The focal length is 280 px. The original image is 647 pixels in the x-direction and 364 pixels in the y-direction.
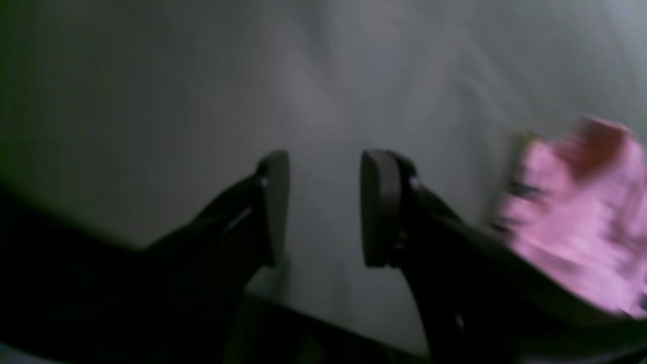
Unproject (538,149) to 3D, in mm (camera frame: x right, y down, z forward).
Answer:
(180, -31, 234)

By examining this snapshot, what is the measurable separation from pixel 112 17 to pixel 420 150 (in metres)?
0.213

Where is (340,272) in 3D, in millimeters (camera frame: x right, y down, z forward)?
(8, 61, 191)

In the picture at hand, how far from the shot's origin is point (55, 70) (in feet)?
0.478

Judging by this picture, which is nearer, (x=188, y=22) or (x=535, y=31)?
(x=188, y=22)

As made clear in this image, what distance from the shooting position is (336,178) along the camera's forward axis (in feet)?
0.625

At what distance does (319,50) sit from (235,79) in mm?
60

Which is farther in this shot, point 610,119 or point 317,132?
point 610,119

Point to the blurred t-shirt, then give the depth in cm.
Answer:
(581, 212), 23.0 cm

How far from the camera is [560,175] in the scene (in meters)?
0.236

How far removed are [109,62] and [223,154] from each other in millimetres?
79

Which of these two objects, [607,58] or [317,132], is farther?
[607,58]

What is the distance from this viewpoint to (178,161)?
0.534ft

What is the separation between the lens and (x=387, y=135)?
7.96 inches

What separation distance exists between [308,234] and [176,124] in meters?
0.106

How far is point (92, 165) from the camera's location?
0.150 meters

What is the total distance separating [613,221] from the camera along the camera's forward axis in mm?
242

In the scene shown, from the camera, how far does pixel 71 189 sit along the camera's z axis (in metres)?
0.148
